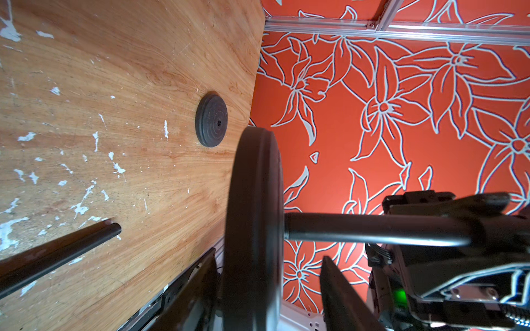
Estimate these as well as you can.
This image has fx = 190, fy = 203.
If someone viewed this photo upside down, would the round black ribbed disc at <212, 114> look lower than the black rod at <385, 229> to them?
yes

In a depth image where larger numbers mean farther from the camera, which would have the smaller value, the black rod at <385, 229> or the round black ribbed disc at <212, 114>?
the black rod

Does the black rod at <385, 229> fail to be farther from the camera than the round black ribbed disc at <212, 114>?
yes

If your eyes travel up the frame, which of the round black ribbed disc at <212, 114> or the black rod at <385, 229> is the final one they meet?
the round black ribbed disc

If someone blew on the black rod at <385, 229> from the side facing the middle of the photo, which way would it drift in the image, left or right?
right

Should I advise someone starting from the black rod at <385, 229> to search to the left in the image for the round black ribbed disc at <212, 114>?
yes

